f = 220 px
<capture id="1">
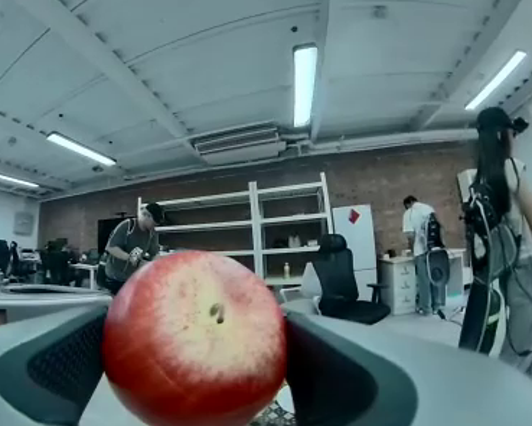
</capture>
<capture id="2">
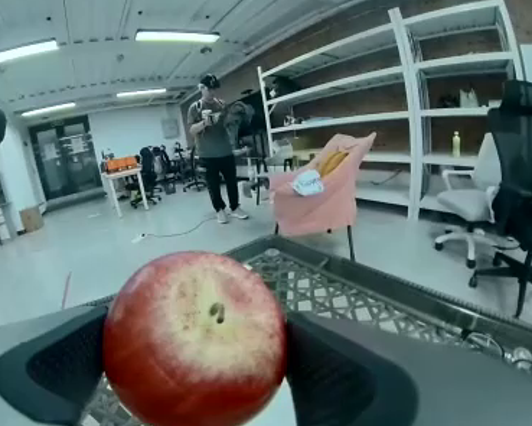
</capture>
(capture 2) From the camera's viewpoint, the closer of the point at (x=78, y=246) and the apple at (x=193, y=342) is the apple at (x=193, y=342).
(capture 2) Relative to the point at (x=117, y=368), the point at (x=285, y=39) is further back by 283 centimeters.
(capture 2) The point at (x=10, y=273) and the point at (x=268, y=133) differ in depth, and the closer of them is the point at (x=10, y=273).
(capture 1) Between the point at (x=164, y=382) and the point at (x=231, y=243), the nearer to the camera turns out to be the point at (x=164, y=382).
